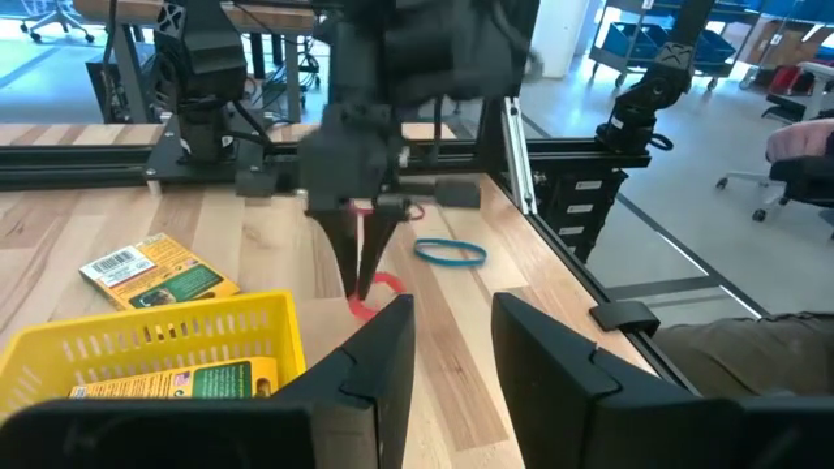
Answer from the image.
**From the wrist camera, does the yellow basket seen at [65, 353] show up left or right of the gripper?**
Left.

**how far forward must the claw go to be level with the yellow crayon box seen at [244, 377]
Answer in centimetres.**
12.2 centimetres.

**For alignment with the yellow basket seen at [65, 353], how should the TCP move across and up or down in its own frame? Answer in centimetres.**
Left: 22.3 centimetres, down: 9.5 centimetres.

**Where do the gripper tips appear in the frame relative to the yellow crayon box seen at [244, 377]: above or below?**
Above.

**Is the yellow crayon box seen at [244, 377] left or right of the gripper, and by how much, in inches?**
Left: 4.8 inches.

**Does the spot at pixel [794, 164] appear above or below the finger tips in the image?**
Above.

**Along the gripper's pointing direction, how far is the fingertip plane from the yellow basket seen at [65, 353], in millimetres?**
114 millimetres.

